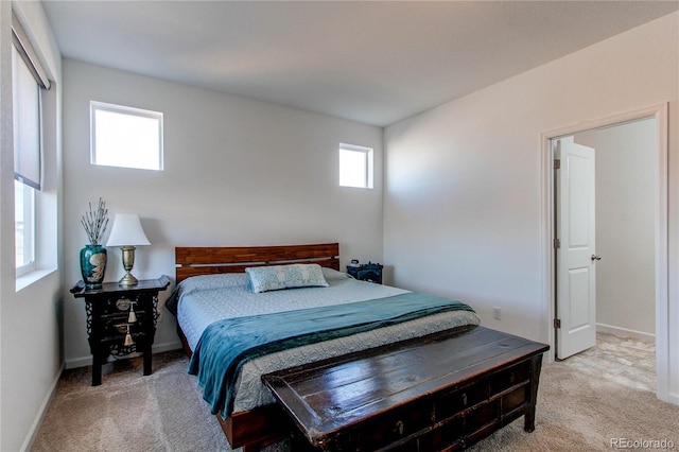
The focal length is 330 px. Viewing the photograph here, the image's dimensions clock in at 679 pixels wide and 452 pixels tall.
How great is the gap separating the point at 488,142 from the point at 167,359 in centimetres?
375

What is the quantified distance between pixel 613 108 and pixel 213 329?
3260 millimetres

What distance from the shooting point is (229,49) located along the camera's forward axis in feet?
8.74

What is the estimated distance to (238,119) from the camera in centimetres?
362

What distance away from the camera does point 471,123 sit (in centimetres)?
355

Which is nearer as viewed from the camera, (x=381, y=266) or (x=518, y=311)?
(x=518, y=311)

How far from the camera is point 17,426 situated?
160 centimetres

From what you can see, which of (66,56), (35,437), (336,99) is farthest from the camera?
(336,99)

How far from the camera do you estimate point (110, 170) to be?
3.01 meters

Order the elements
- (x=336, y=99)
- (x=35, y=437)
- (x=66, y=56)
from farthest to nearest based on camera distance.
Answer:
(x=336, y=99)
(x=66, y=56)
(x=35, y=437)

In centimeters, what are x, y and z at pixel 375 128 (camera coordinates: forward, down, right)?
(467, -137, 50)

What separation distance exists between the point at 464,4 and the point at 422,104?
5.69 ft

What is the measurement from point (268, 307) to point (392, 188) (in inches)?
108

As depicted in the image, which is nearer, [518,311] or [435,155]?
[518,311]

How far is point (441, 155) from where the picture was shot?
387cm

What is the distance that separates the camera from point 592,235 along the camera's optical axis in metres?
3.35

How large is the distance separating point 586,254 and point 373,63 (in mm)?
2756

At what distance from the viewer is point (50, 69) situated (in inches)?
92.4

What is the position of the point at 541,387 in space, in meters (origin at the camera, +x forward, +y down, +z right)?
(2.50, 1.22, 1.53)

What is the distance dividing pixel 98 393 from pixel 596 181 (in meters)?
5.36

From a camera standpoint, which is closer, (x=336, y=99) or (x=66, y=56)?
(x=66, y=56)

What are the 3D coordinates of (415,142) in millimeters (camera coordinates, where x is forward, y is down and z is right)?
(4223, -1062, 968)

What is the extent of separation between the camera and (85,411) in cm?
216
